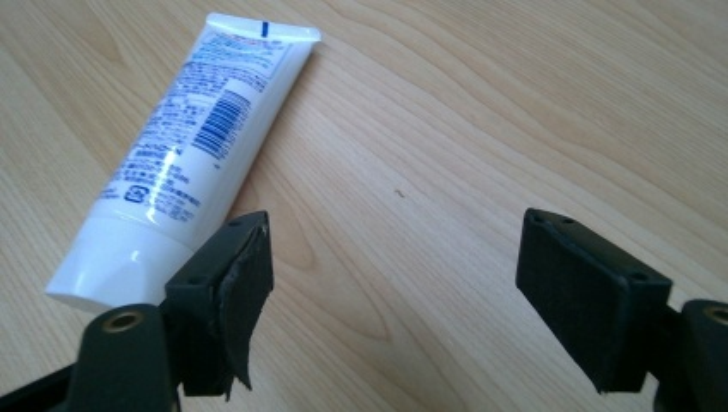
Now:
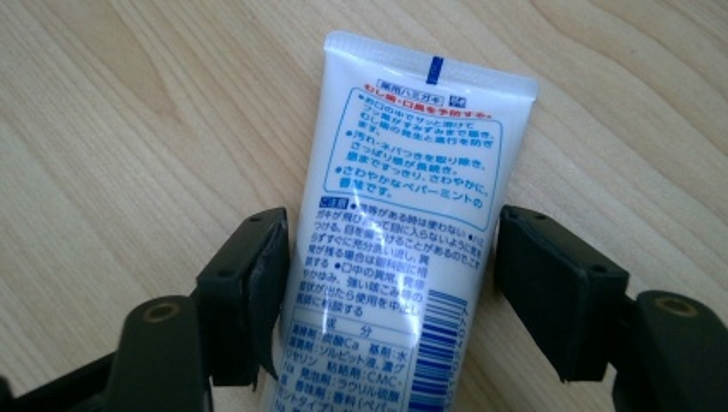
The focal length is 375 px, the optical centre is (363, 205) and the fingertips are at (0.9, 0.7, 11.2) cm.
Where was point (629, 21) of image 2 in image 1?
[383, 11]
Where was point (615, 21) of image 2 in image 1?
[375, 11]
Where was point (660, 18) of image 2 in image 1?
[399, 9]
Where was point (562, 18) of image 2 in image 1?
[345, 11]
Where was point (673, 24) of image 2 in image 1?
[407, 12]
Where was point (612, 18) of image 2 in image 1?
[373, 10]
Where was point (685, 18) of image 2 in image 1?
[414, 9]
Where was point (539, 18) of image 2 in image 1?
[333, 11]
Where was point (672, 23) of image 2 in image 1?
[406, 11]
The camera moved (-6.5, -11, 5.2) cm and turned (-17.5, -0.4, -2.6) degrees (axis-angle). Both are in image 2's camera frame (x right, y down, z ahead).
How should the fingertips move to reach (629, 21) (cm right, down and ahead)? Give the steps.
Same point in image 1: (383, 11)
Lens distortion: small
Corrected for the turn = (383, 11) rotated by (17.5, 0.4, 2.6) degrees = (405, -167)
Parallax in x = 405 − 629 = -224 px
Pixels from centre = 405 − 363 = 42 px
Depth = (focal length × move right − pixels from centre × move ahead) / parallax = (375 × (-6.5) − 42 × 5.2) / (-224) = (-2437.5 − 218.4) / (-224) = -2655.9 / (-224) = 11.9 cm
Right of the camera = (x − centre x) × depth / focal length = (629 − 363) × 11.9 / 375 = 8.4 cm
Down from the camera = (y − centre y) × depth / focal length = (21 − 205) × 11.9 / 375 = -5.8 cm
From the fingertips = (right, down, depth) − fingertips = (8.4, -5.8, 11.9) − (0.9, 0.7, 11.2) = (7.5, -6.5, 0.7) cm
Between the fingers? no
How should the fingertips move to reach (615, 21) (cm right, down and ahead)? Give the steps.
Same point in image 1: (375, 11)
Lens distortion: small
Corrected for the turn = (375, 11) rotated by (17.5, 0.4, 2.6) degrees = (395, -167)
Parallax in x = 395 − 615 = -220 px
Pixels from centre = 395 − 363 = 32 px
Depth = (focal length × move right − pixels from centre × move ahead) / parallax = (375 × (-6.5) − 32 × 5.2) / (-220) = (-2437.5 − 166.4) / (-220) = -2603.9 / (-220) = 11.8 cm
Right of the camera = (x − centre x) × depth / focal length = (615 − 363) × 11.8 / 375 = 7.9 cm
Down from the camera = (y − centre y) × depth / focal length = (21 − 205) × 11.8 / 375 = -5.8 cm
From the fingertips = (right, down, depth) − fingertips = (7.9, -5.8, 11.8) − (0.9, 0.7, 11.2) = (7.0, -6.5, 0.6) cm
Between the fingers? no
